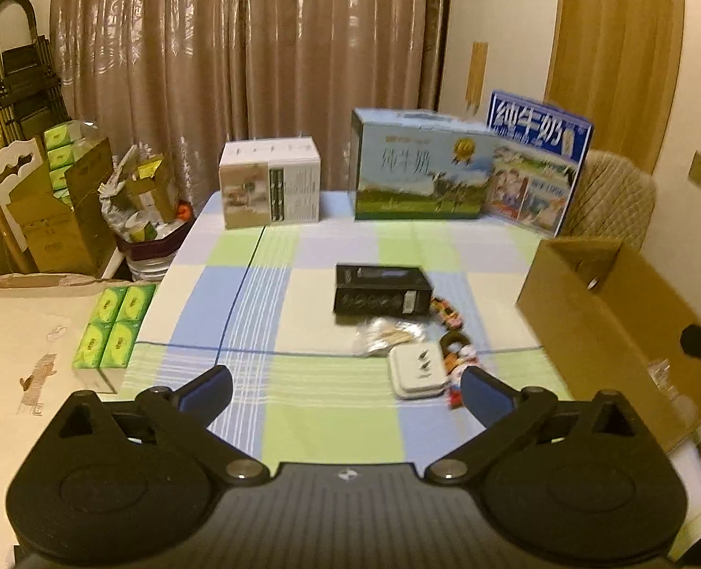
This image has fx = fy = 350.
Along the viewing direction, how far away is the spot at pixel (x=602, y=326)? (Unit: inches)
Its depth is about 12.9 in.
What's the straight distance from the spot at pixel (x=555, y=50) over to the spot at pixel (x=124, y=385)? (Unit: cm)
Best guess: 101.7 cm.
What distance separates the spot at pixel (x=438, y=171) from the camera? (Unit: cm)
About 63.4 cm.
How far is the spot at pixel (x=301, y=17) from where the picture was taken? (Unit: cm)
Approximately 110.6 cm.
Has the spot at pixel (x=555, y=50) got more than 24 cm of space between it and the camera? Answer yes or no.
Yes.
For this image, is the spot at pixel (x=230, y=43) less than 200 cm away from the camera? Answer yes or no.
Yes.
